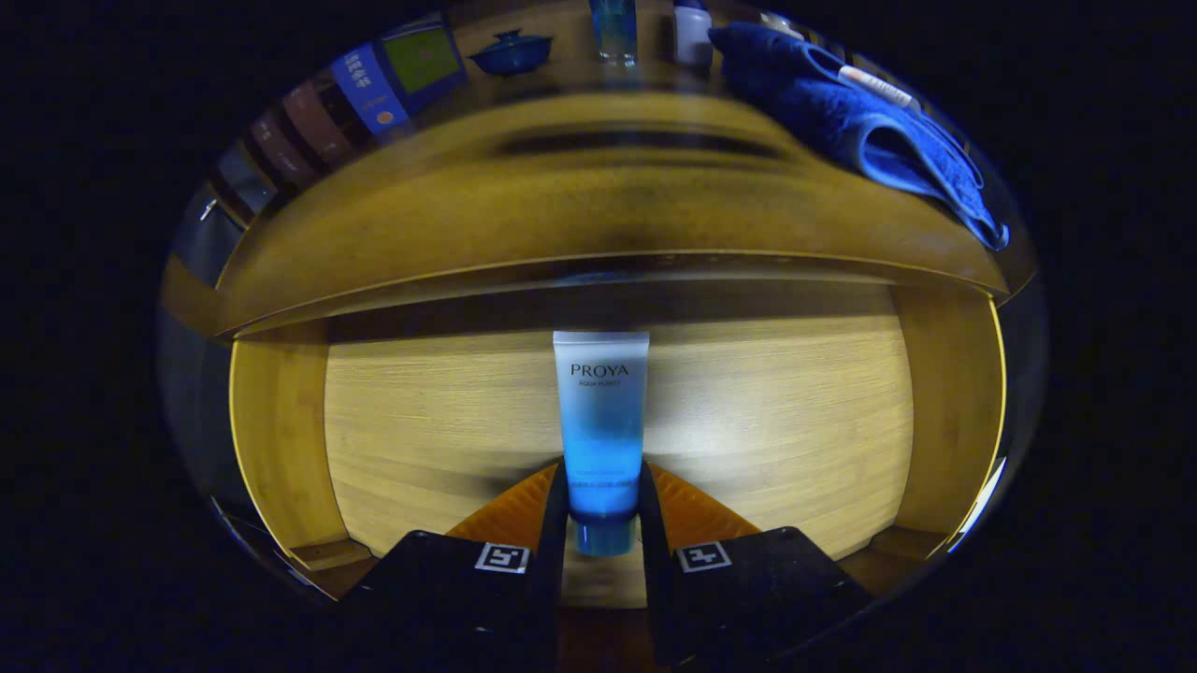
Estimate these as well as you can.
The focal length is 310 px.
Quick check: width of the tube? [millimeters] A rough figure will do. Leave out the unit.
30
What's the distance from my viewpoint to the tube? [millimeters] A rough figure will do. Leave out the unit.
109
